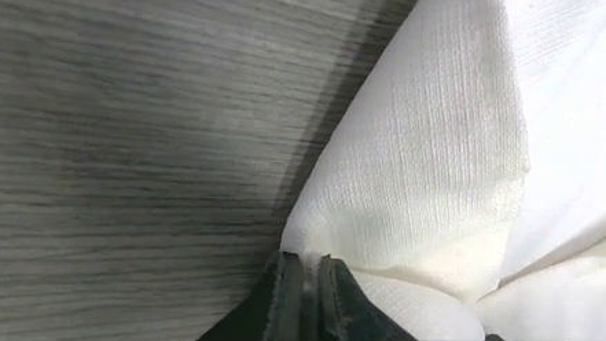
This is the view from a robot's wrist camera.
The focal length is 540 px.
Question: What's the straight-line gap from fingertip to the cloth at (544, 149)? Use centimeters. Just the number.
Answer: 9.6

